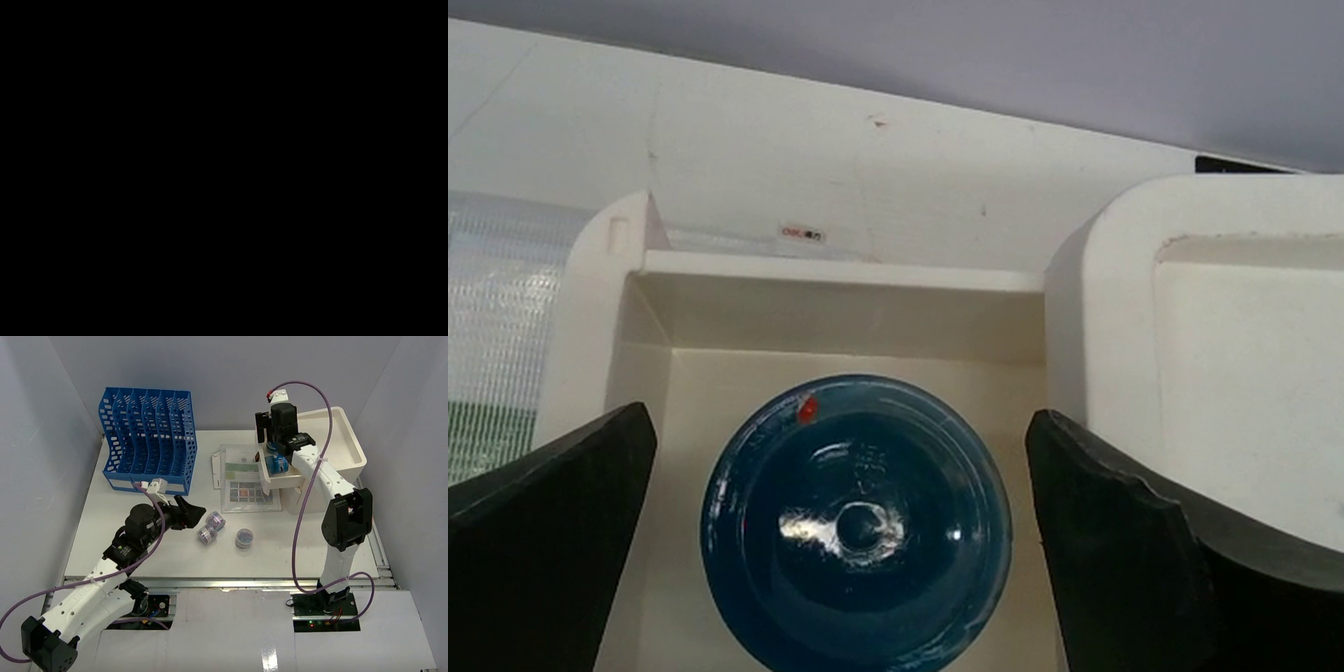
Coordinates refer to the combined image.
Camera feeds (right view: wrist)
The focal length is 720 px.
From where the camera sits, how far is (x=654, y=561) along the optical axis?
0.20 meters

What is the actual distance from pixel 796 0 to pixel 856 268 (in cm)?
28.1

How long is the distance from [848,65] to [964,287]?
304mm

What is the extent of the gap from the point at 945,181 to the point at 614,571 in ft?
1.11

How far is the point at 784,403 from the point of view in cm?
15.0

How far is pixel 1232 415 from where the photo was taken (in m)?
0.16

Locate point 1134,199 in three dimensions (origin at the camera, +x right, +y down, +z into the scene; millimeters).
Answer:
(51, -29, 154)

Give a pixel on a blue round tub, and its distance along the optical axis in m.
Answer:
[854,530], 0.144 m

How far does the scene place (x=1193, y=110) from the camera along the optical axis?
1.437ft

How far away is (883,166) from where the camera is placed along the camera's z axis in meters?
0.42

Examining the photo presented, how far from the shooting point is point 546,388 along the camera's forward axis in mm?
146

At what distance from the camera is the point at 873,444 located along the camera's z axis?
0.15 metres

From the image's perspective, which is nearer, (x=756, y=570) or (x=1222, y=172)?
(x=756, y=570)

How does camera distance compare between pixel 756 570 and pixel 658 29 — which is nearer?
pixel 756 570

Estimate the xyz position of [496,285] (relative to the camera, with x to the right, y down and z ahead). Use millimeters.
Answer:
(-190, -24, 334)

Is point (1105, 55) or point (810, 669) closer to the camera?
point (810, 669)

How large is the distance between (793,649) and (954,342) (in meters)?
0.10

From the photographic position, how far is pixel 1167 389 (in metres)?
0.15
